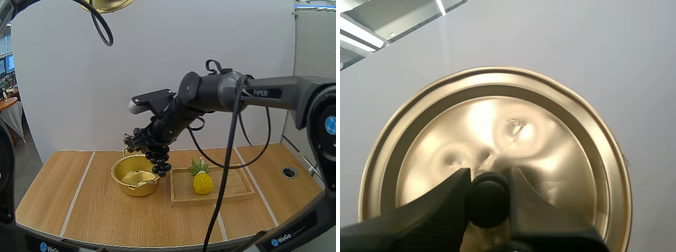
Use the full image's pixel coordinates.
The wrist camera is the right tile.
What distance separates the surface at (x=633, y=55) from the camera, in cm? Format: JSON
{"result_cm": 35}
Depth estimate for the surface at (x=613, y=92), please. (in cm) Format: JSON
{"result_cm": 36}
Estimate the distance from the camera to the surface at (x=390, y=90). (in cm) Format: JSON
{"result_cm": 35}
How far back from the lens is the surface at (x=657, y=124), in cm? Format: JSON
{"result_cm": 38}
